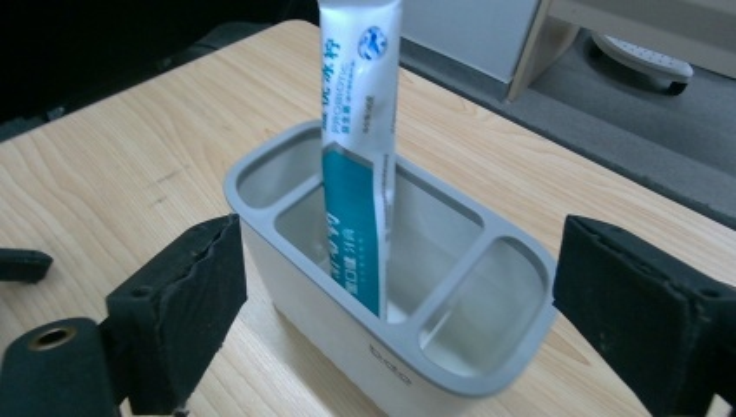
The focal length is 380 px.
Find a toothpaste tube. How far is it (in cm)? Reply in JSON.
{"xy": [358, 21], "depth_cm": 14.4}
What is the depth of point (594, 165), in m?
0.352
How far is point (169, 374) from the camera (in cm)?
6.2
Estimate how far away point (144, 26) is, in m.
1.287
